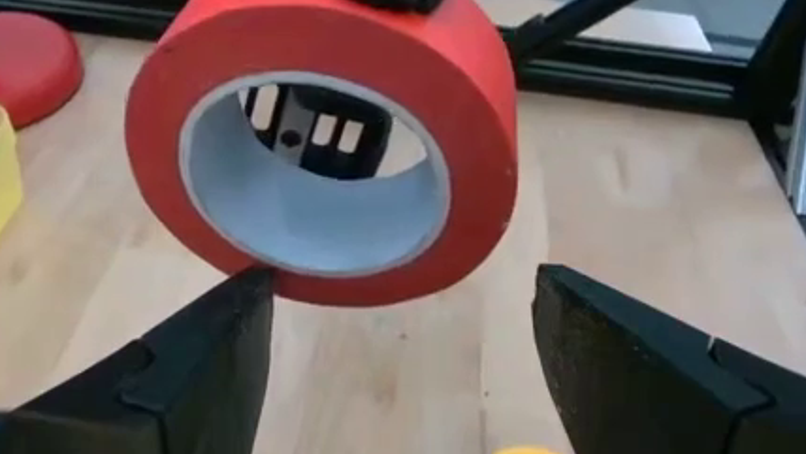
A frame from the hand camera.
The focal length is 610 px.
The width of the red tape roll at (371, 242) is 6 cm.
